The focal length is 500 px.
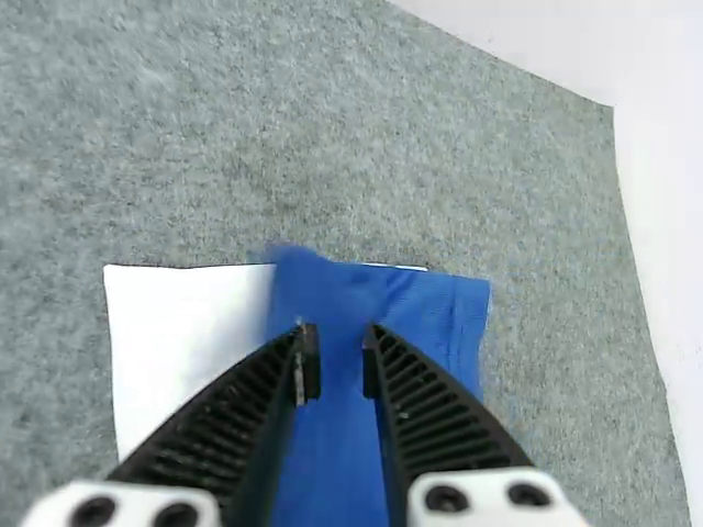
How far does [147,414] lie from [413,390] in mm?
136

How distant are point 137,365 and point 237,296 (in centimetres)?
5.1

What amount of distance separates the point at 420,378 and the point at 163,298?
142mm

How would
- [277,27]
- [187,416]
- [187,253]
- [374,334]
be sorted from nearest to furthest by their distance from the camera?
[187,416], [374,334], [187,253], [277,27]

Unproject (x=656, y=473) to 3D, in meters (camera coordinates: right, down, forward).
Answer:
(0.238, 0.162, 0.373)

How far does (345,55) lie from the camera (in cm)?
32.1

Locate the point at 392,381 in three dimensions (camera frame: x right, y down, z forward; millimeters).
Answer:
(12, 27, 109)

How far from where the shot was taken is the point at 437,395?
0.102 metres

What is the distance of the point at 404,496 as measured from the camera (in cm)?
7.8

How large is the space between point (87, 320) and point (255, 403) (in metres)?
0.128

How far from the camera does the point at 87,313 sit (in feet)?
0.657

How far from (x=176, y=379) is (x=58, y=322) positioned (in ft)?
0.166

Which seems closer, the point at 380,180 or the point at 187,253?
the point at 187,253

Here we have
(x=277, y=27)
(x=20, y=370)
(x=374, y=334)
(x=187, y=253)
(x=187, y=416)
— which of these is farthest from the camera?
(x=277, y=27)

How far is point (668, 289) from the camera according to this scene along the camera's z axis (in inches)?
16.36

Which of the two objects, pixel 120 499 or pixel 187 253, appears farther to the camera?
pixel 187 253

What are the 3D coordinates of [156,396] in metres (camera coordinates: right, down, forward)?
(-0.074, 0.057, 0.204)

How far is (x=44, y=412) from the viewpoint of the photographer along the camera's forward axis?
183 mm

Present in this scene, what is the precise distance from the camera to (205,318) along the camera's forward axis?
8.78 inches

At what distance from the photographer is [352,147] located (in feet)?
0.992

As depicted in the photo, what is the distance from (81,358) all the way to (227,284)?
6.6cm

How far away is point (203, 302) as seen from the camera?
0.224 meters
